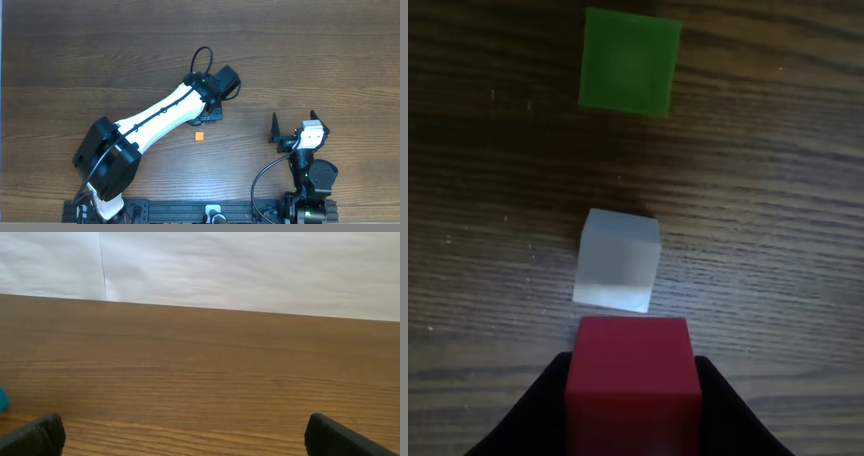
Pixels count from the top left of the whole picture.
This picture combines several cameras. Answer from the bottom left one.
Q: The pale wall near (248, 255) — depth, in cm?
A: 57.1 centimeters
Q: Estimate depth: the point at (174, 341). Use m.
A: 0.487 meters
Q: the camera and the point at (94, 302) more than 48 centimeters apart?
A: yes
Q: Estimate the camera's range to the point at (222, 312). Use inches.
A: 24.5 inches
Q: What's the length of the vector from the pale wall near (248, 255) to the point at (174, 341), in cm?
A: 26.1 centimeters
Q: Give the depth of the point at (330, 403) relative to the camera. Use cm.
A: 37.3 centimeters
